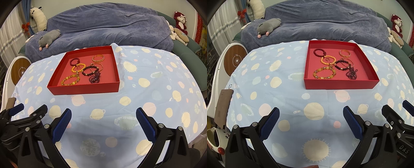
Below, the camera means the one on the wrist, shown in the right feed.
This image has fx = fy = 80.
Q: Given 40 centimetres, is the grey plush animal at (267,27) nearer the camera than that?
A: No
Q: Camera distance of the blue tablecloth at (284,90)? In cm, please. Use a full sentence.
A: The z-distance from the camera to the blue tablecloth at (284,90) is 24.2 centimetres.
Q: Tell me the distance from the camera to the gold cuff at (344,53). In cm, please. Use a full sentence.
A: From the viewpoint of this photo, the gold cuff at (344,53) is 34.1 centimetres away.
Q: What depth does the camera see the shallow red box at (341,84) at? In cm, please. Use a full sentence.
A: The shallow red box at (341,84) appears at a camera distance of 21.2 centimetres.
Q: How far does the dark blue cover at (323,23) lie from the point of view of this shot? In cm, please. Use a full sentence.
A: From the lens, the dark blue cover at (323,23) is about 81.1 centimetres away.
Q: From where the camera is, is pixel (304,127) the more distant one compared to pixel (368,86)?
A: No
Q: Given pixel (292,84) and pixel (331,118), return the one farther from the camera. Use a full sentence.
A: Of the two, pixel (292,84) and pixel (331,118), the farther is pixel (292,84).
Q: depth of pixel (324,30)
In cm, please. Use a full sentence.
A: The distance between the lens and pixel (324,30) is 72.0 centimetres.
